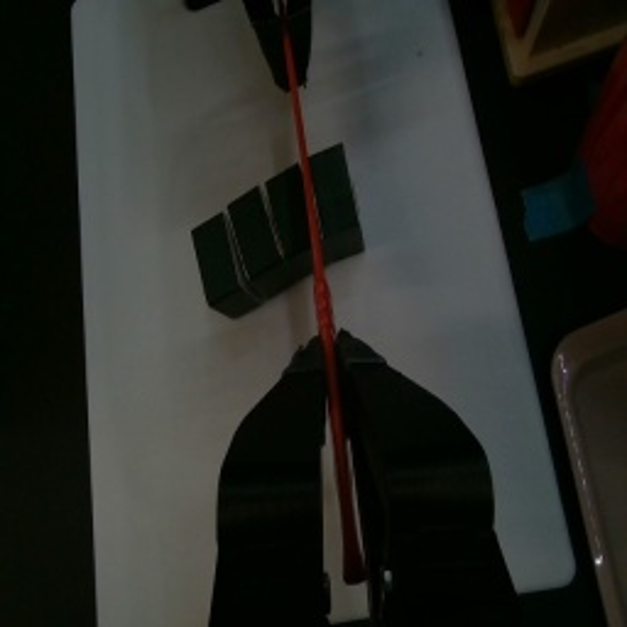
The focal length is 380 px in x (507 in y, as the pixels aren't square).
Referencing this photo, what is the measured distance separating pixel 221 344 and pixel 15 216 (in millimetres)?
186

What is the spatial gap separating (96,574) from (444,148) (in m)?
0.297

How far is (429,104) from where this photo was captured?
24.1 cm

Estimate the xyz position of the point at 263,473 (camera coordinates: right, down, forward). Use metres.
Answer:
(-0.010, 0.023, 0.072)

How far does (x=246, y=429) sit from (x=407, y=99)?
8.46 inches

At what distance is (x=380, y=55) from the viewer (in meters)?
0.251

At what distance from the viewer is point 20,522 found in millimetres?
256

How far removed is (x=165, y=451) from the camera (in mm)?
243

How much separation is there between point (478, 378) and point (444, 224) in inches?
2.79

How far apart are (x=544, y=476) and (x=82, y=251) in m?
0.315

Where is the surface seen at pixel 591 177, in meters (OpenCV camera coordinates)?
(0.146, -0.054, 0.201)

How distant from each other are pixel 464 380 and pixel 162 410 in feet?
0.612

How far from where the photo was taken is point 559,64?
0.224m

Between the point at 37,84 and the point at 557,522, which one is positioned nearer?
the point at 557,522

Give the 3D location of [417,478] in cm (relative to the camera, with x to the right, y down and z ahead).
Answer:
(1.9, 2.3, 7.2)

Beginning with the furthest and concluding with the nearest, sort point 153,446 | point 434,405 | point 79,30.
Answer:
1. point 79,30
2. point 153,446
3. point 434,405

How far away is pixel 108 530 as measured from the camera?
0.799 feet

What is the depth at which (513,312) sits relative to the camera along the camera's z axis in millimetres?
217

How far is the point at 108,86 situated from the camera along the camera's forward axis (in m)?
0.287

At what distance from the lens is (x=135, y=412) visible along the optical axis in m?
0.250

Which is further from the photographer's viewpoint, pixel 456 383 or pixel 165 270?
pixel 165 270

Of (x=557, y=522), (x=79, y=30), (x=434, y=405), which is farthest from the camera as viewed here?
(x=79, y=30)
